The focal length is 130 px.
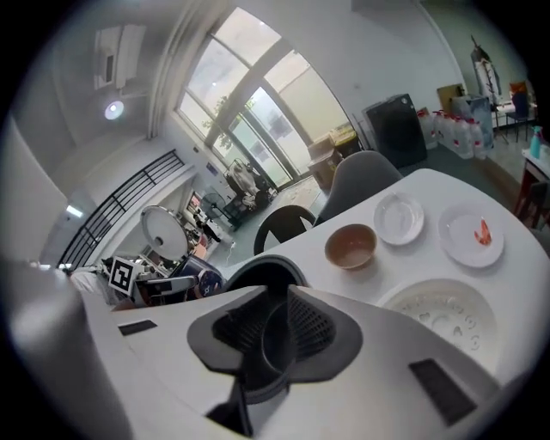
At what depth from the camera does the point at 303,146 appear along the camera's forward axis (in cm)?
288.8

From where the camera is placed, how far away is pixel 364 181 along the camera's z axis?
0.587 m

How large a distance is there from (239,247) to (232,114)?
139.21 inches

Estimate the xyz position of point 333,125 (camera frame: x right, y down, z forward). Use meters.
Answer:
(1.203, -2.111, 2.299)

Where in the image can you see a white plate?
(471, 234)

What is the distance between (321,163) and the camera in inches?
82.84

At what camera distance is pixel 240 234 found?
12.369 feet

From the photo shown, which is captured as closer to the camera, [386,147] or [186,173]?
[386,147]

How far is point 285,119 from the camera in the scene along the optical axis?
254.1cm

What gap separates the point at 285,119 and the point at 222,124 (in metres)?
1.918

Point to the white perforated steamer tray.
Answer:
(437, 319)

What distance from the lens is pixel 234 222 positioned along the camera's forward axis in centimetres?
510.8

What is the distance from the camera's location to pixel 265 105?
2.436m

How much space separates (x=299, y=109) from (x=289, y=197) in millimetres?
2066

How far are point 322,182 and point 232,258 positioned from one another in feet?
8.367

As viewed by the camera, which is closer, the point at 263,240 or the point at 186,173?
the point at 263,240

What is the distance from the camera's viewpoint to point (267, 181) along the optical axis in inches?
148.56

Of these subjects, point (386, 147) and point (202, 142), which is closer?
point (386, 147)

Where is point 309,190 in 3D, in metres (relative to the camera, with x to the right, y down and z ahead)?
(0.709, -0.726, 2.738)
